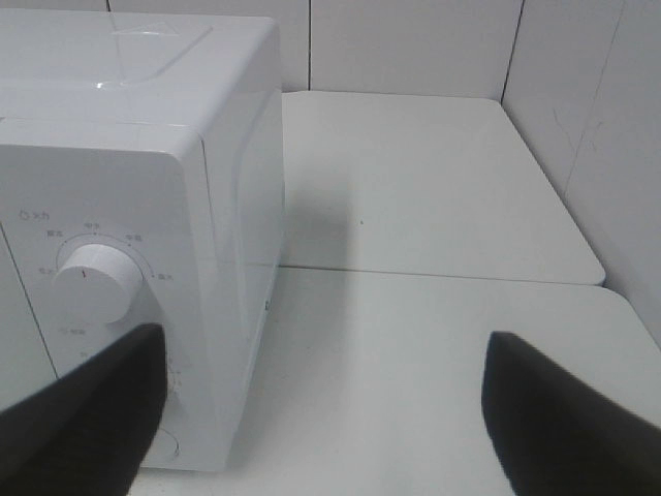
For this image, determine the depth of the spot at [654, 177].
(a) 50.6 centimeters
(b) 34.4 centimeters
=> (a)
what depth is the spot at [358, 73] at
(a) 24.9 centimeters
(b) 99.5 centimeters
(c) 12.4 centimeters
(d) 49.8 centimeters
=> (b)
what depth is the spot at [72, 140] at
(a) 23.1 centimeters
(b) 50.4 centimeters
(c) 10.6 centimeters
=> (a)
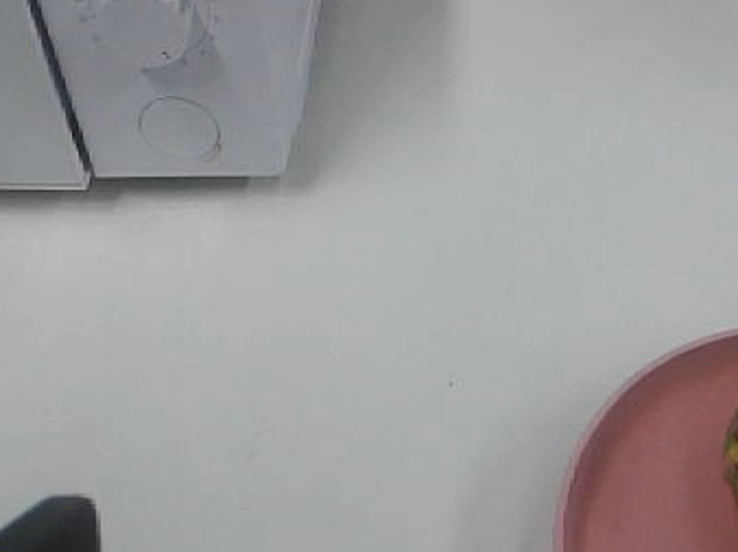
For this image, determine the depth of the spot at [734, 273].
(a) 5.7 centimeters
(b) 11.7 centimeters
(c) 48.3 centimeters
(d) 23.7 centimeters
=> (c)
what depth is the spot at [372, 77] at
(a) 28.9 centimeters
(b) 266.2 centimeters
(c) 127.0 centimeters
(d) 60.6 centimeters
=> (d)
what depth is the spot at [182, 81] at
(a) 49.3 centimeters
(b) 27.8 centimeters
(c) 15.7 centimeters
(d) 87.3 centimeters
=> (a)
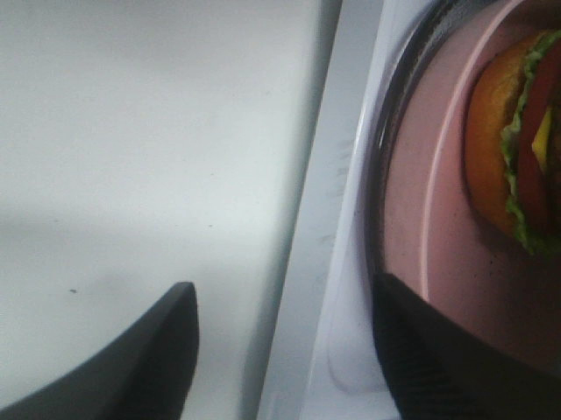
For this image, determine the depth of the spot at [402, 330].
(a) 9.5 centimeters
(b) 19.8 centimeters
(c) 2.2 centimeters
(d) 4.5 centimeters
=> (a)
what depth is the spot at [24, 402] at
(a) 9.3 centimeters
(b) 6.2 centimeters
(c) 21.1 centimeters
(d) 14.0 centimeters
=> (b)
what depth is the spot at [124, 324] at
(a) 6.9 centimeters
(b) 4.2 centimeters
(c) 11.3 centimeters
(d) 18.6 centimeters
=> (d)
